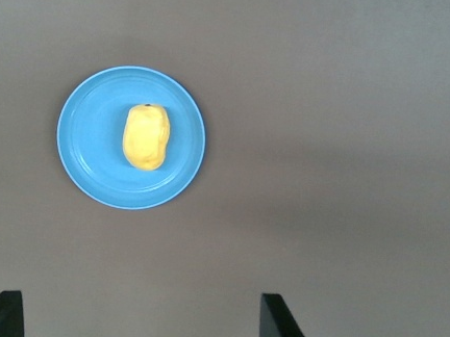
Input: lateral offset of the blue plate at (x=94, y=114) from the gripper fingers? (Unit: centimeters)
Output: Best guess: 9.3 centimeters left.
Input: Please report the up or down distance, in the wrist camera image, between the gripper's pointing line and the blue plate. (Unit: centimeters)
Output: Estimate: 7.0 centimeters up.
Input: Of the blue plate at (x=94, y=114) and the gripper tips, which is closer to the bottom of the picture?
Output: The gripper tips are nearer the bottom of the picture than the blue plate at (x=94, y=114).
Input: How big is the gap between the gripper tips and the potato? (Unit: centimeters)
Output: About 37.1 centimeters.
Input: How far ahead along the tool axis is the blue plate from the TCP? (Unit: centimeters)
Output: 40.4 centimeters.
